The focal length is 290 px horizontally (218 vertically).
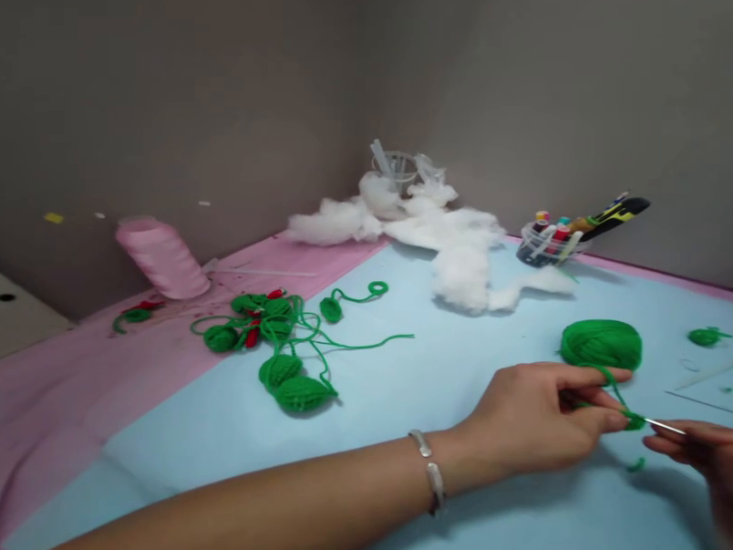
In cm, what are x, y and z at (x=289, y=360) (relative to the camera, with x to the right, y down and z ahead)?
(-6.5, 9.9, 24.9)

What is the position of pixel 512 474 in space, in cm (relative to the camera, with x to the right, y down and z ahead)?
(8.0, 14.5, 14.1)

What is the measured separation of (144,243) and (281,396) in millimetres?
226

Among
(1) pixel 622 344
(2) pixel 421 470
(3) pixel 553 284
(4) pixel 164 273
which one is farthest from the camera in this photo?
(3) pixel 553 284

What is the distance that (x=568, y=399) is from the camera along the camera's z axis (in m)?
0.192

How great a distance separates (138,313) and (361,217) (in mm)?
314

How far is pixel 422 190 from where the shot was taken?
491mm

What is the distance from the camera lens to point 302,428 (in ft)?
0.732

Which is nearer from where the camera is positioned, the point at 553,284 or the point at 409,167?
the point at 553,284

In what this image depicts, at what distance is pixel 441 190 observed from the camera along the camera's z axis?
1.606ft

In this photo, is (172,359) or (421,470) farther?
(172,359)

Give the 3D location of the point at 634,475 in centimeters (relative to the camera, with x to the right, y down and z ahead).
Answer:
(20.7, 20.5, 19.0)

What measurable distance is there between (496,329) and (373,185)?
335 mm

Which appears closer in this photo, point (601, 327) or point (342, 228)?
point (601, 327)

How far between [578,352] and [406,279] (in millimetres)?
224

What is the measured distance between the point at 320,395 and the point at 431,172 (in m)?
0.461

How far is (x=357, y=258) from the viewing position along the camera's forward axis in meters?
0.445

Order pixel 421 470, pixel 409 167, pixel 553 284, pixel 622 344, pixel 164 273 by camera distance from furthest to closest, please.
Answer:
pixel 409 167, pixel 553 284, pixel 164 273, pixel 622 344, pixel 421 470

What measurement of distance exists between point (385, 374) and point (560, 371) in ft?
0.487

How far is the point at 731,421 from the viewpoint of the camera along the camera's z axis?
0.222 metres

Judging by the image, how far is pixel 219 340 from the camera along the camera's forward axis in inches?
10.81

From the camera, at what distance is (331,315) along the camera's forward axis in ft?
1.077

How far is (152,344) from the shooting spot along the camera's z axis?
29.3 cm
